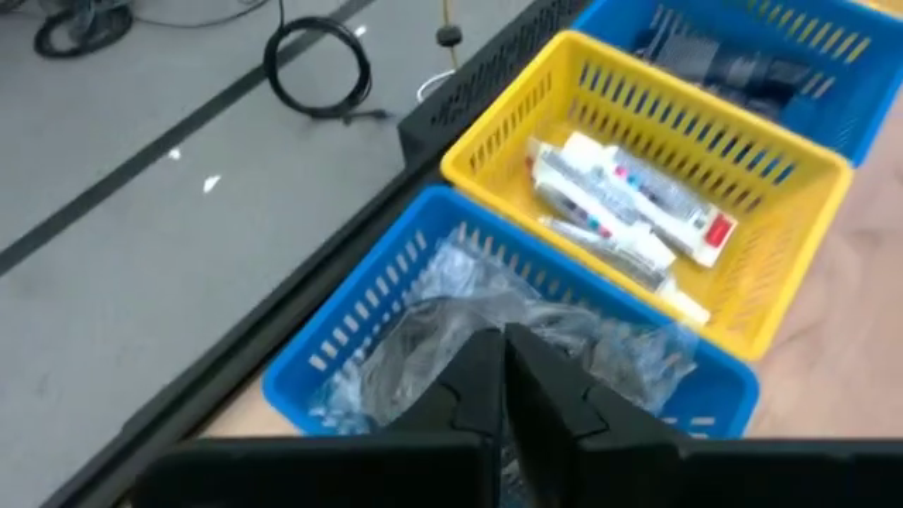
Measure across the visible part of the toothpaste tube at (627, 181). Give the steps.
Real span ≈ 10.1 cm
Opposite edges: (567, 141), (724, 246)
Span in pixels = √((724 − 567)² + (246 − 141)²) = 189 px
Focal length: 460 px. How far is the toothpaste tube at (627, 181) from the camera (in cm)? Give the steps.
Distance = focal length × real span ÷ span in pixels = 460 × 10.1 ÷ 189 = 24.6 cm
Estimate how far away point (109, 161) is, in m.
1.476
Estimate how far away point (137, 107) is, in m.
1.570
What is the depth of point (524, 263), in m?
0.209
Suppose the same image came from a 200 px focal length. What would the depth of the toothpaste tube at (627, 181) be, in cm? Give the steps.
Distance = focal length × real span ÷ span in pixels = 200 × 10.1 ÷ 189 = 10.7 cm
